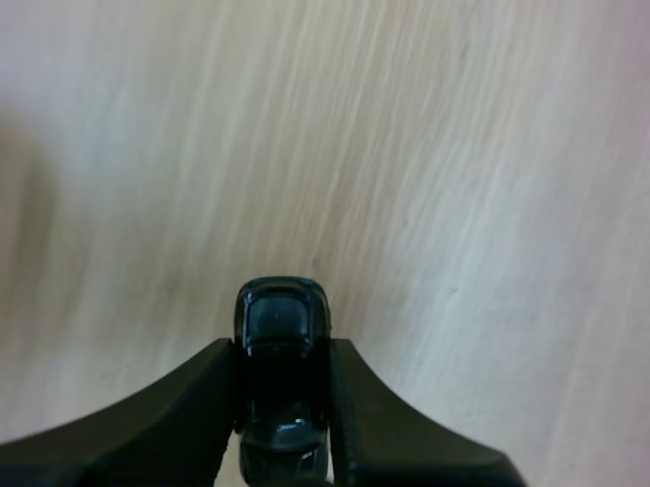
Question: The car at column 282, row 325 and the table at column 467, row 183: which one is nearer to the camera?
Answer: car

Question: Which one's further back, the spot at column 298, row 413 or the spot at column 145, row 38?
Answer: spot at column 145, row 38

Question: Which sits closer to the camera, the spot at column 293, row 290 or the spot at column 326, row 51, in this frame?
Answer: spot at column 293, row 290

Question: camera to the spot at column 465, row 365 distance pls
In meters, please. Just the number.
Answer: 0.18

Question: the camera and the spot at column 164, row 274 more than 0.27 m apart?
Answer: no

